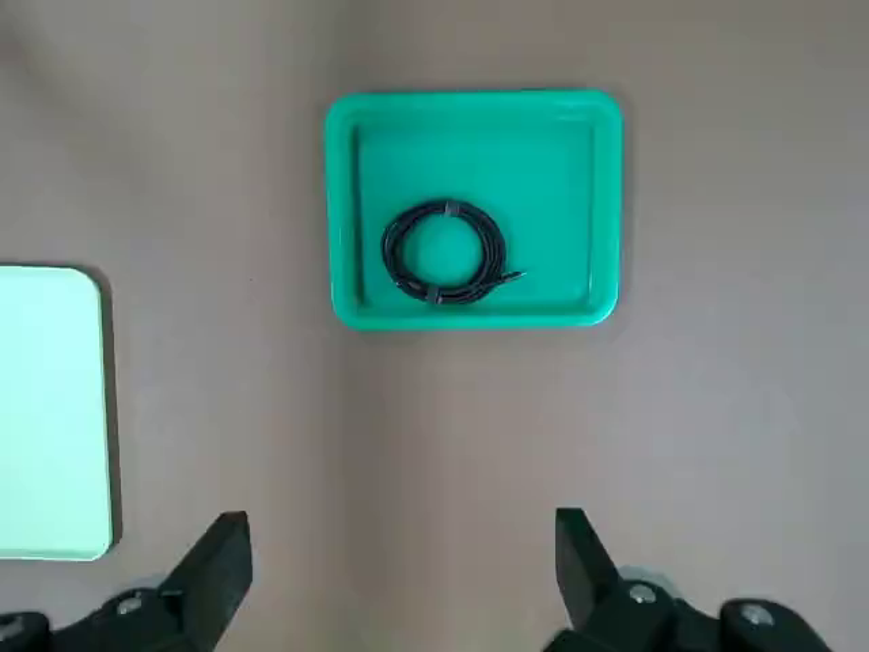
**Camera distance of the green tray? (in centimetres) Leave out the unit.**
60.8

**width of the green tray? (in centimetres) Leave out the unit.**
34.0

